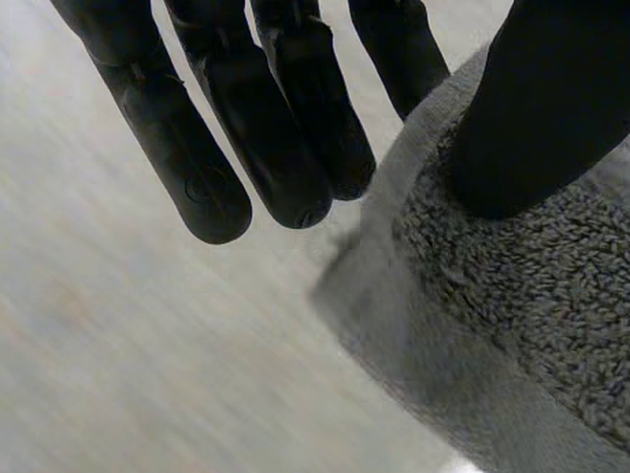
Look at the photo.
sensor-to-spot at pixel 254,262 distance - 0.58 m
camera-to-spot at pixel 121,207 distance - 0.57 m
estimated depth of the spot at pixel 175,291 - 0.56 m
the spot at pixel 130,311 depth from viewpoint - 0.56 m
the spot at pixel 273,451 distance from viewpoint - 0.56 m
measured depth of the spot at pixel 286,443 - 0.56 m
